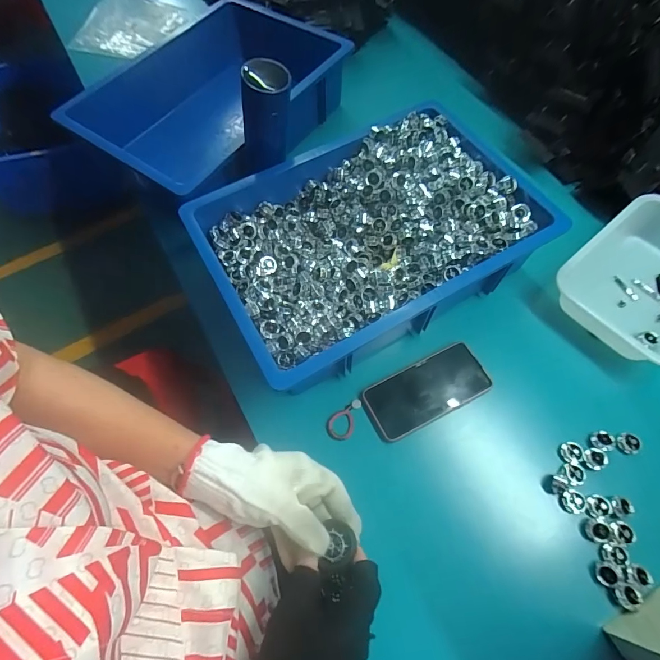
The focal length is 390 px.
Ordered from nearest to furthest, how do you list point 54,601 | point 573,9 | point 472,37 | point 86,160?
point 54,601 < point 573,9 < point 472,37 < point 86,160

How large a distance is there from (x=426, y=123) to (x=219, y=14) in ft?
1.923

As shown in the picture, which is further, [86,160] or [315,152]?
[86,160]

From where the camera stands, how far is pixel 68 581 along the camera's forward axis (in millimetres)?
177

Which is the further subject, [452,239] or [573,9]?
[573,9]

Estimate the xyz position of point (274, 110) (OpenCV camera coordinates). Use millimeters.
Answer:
(-76, -301, 529)

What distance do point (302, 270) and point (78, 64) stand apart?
1.034 meters

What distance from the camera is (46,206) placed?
172.1 centimetres

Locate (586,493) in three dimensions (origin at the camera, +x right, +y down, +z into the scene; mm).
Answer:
(318, 203, 478)

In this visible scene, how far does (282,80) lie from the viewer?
1.756 feet

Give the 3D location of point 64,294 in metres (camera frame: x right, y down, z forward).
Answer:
(-1.329, -0.175, 1.930)

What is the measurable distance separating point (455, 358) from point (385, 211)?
0.815 feet

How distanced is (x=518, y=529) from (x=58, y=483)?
1.625 ft

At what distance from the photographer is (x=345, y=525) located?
0.336 meters

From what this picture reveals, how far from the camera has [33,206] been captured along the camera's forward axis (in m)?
1.740

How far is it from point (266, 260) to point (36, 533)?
17.46 inches

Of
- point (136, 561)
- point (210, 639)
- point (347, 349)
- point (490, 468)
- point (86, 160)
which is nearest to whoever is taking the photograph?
point (136, 561)

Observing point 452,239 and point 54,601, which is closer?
point 54,601

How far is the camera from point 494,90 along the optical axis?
859 mm

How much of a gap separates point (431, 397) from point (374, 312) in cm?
14.2

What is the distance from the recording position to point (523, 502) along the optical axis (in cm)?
48.9

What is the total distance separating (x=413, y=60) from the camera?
3.302 ft

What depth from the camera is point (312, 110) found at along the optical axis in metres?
0.778
